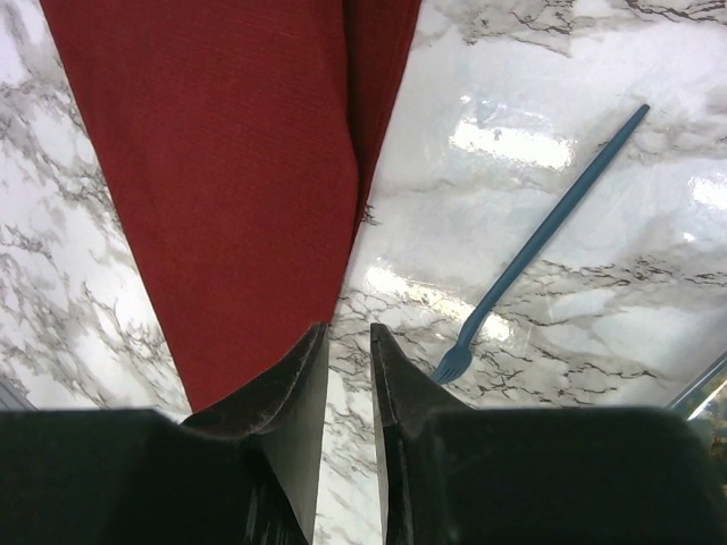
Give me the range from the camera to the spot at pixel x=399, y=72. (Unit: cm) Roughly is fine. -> 23 cm
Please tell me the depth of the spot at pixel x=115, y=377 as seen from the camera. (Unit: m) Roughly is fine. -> 0.44 m
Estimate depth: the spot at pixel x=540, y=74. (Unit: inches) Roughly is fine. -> 8 in
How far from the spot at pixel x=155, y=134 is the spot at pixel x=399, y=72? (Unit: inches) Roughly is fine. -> 8 in
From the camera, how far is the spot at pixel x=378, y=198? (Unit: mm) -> 246 mm
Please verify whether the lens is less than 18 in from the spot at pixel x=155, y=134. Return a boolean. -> True
